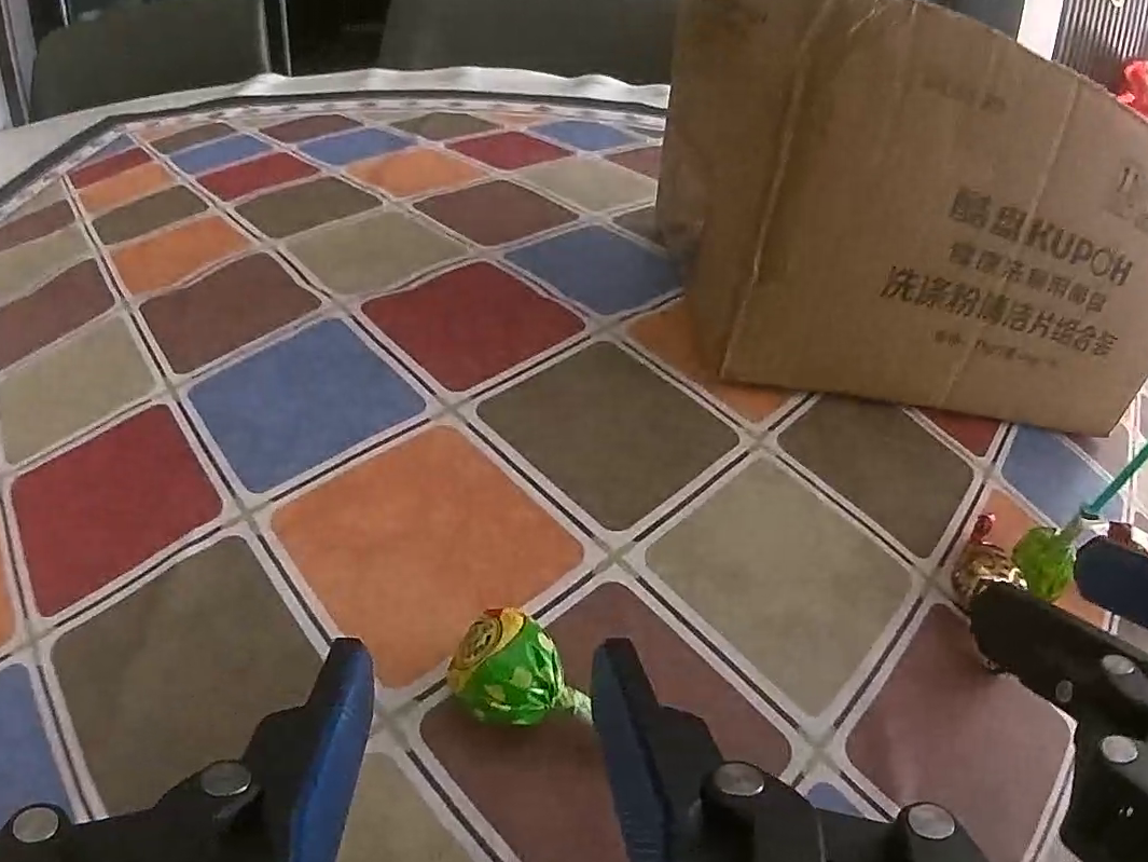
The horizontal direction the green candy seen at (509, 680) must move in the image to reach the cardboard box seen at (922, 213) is right.
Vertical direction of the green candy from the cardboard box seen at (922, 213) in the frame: down
